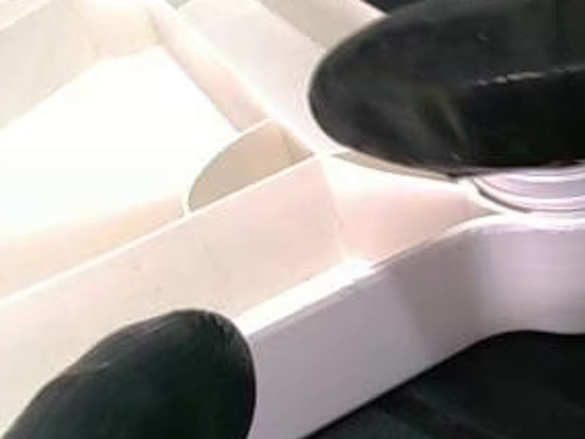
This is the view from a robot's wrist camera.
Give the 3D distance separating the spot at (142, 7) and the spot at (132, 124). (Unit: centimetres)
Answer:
5.7
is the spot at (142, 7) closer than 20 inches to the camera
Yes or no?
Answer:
Yes.
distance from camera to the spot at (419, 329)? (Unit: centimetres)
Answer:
18.2
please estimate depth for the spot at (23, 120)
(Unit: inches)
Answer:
12.4
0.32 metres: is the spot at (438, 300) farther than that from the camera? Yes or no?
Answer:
No.
